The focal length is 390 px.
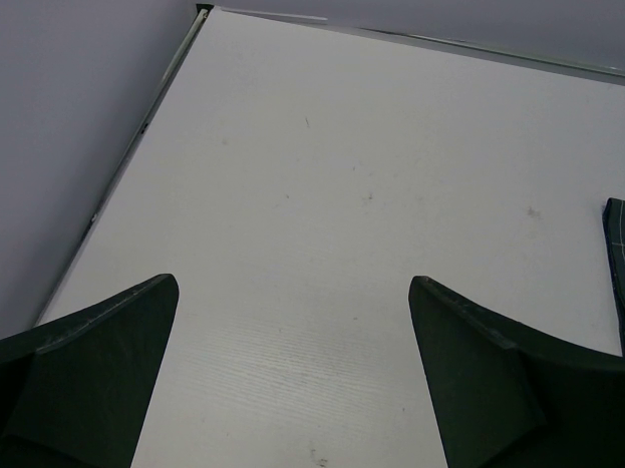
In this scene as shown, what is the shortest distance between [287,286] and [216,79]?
12.20 inches

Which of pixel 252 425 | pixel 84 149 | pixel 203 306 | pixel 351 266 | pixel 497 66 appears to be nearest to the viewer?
pixel 252 425

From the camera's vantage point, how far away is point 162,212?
1.410 feet

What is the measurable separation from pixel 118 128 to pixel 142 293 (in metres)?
0.44

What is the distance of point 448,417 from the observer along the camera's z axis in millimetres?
109

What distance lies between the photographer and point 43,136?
0.38 m

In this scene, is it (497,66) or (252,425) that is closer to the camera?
(252,425)

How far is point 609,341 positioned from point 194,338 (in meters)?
0.41

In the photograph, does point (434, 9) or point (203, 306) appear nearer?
point (203, 306)

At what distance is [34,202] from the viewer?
14.93 inches

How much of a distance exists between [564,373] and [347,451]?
316mm

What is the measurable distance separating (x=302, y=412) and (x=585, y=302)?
0.31 meters

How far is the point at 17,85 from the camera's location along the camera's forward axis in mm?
336

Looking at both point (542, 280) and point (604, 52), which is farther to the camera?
point (604, 52)

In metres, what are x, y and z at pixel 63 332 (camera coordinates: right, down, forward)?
(-0.057, 0.022, 0.088)

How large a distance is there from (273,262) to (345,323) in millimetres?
97

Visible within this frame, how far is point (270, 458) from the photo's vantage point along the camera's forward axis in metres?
0.33

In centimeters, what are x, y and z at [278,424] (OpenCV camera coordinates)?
(-3.0, 16.6, 33.8)

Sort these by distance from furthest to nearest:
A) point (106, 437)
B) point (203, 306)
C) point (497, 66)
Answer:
point (497, 66) → point (203, 306) → point (106, 437)

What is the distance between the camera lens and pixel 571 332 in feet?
1.27

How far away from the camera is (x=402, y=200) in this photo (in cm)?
45.0

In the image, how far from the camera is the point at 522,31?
0.58 metres

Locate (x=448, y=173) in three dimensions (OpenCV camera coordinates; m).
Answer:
(0.163, -0.072, 0.470)
